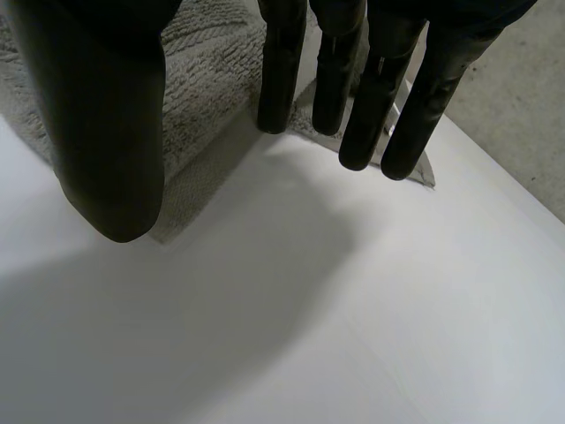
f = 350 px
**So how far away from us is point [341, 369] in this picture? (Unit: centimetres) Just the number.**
13.1

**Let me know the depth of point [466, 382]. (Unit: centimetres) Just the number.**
15.9

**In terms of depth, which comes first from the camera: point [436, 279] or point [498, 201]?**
point [436, 279]

